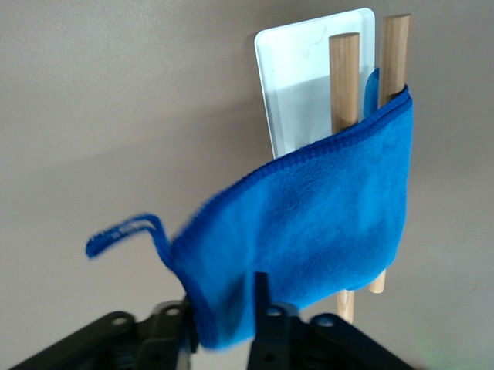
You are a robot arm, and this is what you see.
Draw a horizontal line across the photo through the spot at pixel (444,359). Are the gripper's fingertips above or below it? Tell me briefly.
The gripper's fingertips appear above the spot at pixel (444,359) in the photo.
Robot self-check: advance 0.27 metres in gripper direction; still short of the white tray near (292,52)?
No.
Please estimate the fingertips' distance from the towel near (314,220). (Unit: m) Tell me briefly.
The towel sits 0.067 metres from the gripper's fingertips.
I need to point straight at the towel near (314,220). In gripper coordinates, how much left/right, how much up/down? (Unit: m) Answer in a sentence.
It's 0.049 metres right and 0.042 metres up in the gripper's frame.
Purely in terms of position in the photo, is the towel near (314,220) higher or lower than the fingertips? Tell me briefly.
The towel near (314,220) is higher in the photo.
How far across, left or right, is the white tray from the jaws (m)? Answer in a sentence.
Compared with the fingertips, the white tray sits off to the side by 0.049 metres right.
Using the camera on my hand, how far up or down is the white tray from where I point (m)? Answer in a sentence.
Looking through the wrist camera, the vertical separation between the gripper's forward line and the white tray is 0.176 metres up.
